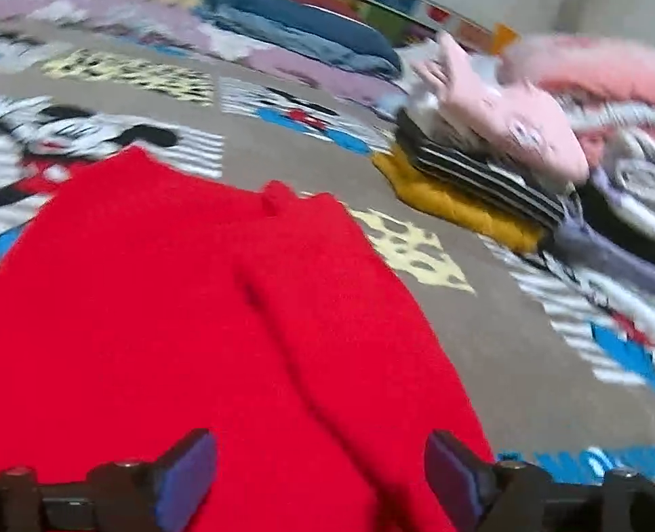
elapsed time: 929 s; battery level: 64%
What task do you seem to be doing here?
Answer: Folding clothes, it seems.
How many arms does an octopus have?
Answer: An octopus has eight arms.
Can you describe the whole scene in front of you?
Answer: A red garment is spread out on a grey-brown bedspread printed with cartoon mouse figures and patterned patches. Piles of folded clothes in pink, mustard, black and other colours sit to the right, with more folded fabric along the back. The two dark jaws of my gripper show at the bottom of the view.
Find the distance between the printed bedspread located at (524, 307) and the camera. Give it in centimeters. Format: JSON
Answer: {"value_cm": 43.0}
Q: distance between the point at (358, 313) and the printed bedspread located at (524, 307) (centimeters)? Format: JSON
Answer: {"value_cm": 22.9}
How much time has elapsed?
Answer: 929 seconds have elapsed.
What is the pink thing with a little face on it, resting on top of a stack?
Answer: It looks like a folded piece of pink clothing or fabric with a face design.
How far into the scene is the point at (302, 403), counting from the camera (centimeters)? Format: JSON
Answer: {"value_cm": 20.9}
